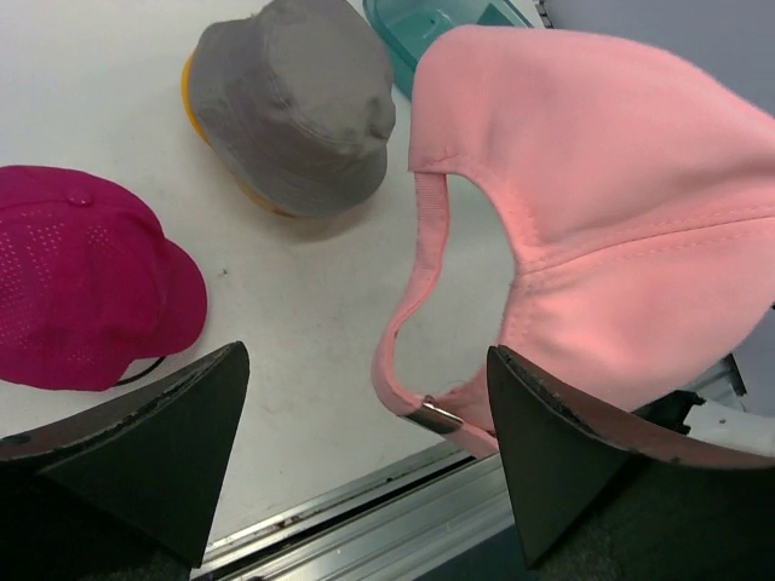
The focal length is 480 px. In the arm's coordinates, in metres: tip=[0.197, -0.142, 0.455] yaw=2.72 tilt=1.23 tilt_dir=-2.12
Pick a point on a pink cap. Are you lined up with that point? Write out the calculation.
Pink cap: at (101, 295)
Spot straight below the gripper: (255, 423)
Gap right in the image ≈ -0.129 m
Gap up in the image ≈ 0.071 m
Image right, in the arm's axes = (cos(yaw), sin(yaw)) = (cos(2.72), sin(2.72)) = (-0.912, 0.409)
Image up, in the arm's axes = (-sin(yaw), cos(yaw)) = (-0.409, -0.912)
Move = gap right * image right + gap up * image up = -0.129 * (-0.912, 0.409) + 0.071 * (-0.409, -0.912) = (0.089, -0.118) m
Goal = tip + move = (0.197, -0.142) + (0.089, -0.118) = (0.286, -0.260) m
Distance to move = sqrt(0.089^2 + (-0.118)^2) = 0.148 m
Lined up (within 0.02 m)? 0.148 >= 0.02, so no
